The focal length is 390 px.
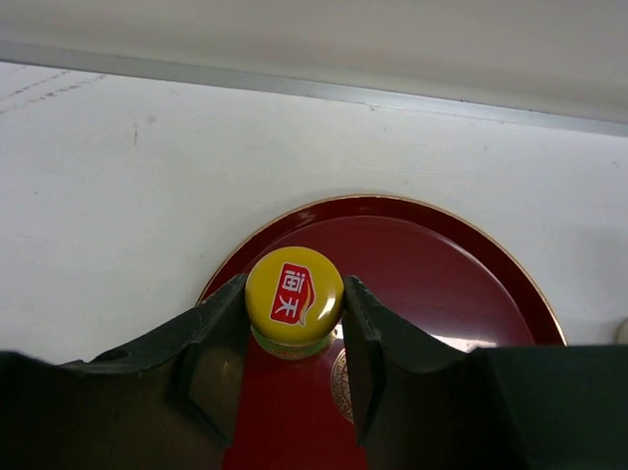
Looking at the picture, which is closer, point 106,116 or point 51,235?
point 51,235

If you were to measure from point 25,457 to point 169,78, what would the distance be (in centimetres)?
41.1

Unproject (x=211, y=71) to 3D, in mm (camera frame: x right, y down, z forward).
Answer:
(-105, -167, 395)

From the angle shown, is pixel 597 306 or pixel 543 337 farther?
pixel 597 306

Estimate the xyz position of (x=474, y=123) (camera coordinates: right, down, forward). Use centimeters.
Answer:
(16.2, -11.2, 39.3)

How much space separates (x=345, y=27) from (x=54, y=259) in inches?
12.54

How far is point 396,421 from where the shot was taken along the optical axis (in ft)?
0.184

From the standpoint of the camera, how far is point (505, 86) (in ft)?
1.275

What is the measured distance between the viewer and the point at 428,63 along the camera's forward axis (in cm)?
37.0

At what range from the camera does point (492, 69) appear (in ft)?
1.201

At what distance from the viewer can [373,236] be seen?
343 millimetres

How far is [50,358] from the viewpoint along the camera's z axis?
296mm

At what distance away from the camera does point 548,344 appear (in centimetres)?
31.2

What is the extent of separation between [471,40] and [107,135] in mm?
339

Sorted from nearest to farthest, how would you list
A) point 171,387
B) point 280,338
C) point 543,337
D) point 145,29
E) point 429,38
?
point 171,387
point 280,338
point 543,337
point 429,38
point 145,29

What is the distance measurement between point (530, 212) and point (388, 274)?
0.154 metres

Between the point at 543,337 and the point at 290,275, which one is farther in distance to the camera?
the point at 543,337

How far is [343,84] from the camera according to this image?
40.3 centimetres

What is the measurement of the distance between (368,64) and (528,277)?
0.244 metres

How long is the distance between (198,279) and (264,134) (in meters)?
0.151

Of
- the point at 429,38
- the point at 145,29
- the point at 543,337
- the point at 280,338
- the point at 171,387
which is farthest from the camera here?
the point at 145,29

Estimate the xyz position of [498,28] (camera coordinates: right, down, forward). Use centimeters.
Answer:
(15.2, -17.1, 32.3)

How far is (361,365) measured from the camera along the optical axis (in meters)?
0.090
